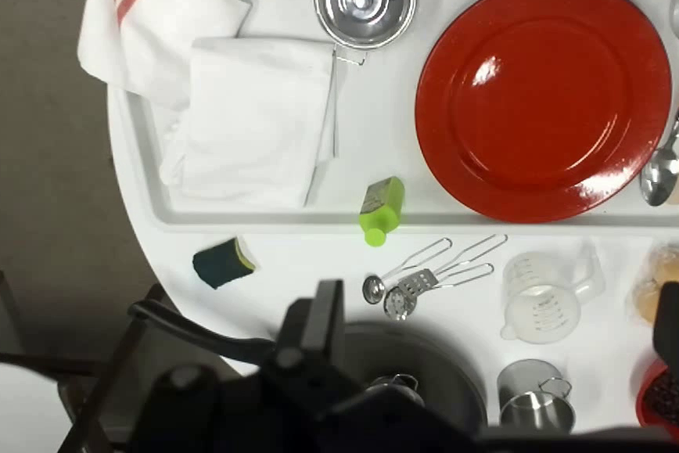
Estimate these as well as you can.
Check whether the width of the plate is under 0.2 meters. True or false?
Answer:
false
What's the distance from my viewpoint to the plain cloth in metres? A rough figure will do.
Answer:
Around 0.61 meters.
